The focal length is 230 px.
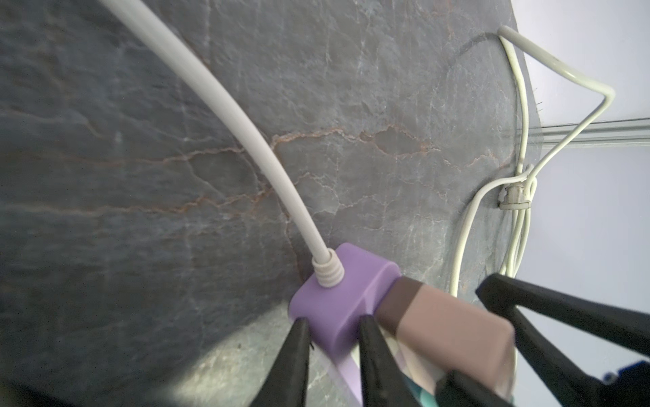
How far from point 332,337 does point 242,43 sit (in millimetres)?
108

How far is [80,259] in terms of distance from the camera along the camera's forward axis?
63 mm

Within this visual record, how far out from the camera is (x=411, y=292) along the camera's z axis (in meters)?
0.10

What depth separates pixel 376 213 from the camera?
0.14m

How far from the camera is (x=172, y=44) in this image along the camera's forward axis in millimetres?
62

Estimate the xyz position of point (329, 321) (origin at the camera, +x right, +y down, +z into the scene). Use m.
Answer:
(0.000, 0.046, 0.092)

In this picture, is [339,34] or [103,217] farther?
[339,34]

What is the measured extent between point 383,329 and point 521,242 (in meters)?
0.45

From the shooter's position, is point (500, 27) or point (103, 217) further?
point (500, 27)

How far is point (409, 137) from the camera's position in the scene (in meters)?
0.16

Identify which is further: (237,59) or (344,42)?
(344,42)

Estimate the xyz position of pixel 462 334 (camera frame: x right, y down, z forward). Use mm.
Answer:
(46, 44, 80)

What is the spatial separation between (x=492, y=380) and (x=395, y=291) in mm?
41

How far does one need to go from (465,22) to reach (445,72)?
0.176ft

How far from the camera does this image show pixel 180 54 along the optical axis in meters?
0.06

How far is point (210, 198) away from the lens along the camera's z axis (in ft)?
0.27

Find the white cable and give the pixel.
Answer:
(246, 141)

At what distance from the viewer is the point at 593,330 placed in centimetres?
8.6
